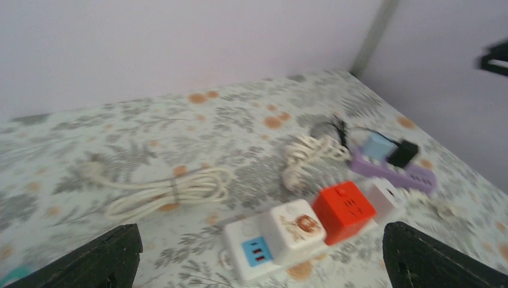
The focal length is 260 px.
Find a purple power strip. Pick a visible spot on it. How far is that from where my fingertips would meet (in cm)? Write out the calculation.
Where the fingertips would meet: at (260, 237), depth ≈ 9.5 cm
Purple power strip: at (415, 177), depth ≈ 49.4 cm
Ahead = object depth - fingertip depth = 49.4 - 9.5 = 39.9 cm
Right of the fingertips ≈ 30.6 cm
Down from the fingertips ≈ 3.1 cm
Straight-line distance = √(ahead² + right² + down²) = √(39.9² + 30.6² + 3.1²) = 50.4 cm
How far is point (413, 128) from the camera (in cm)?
66.0
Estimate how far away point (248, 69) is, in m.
0.65
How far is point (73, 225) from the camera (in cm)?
35.1
